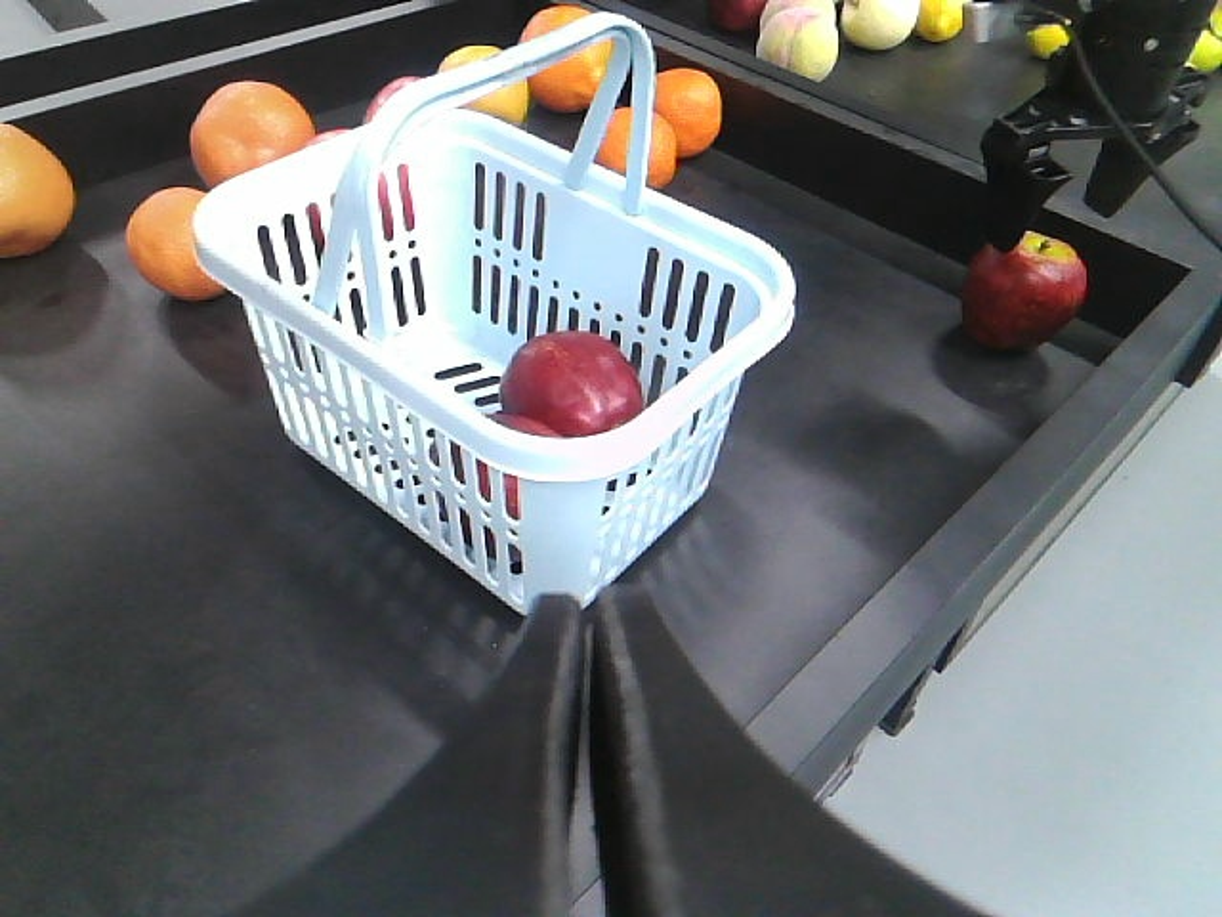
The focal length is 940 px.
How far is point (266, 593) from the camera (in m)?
0.48
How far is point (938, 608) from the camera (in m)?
0.40
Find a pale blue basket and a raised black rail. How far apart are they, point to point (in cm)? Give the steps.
Pale blue basket: pixel (755, 268), depth ≈ 46.9 cm
Raised black rail: pixel (1070, 459), depth ≈ 47.4 cm
Offset across the image ≈ 18.5 cm
Depth offset = 47.4 − 46.9 = 0.5 cm
Distance = √(offset across the image² + depth offset²) = √(18.5² + 0.5²) = 18.5 cm
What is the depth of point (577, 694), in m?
0.09
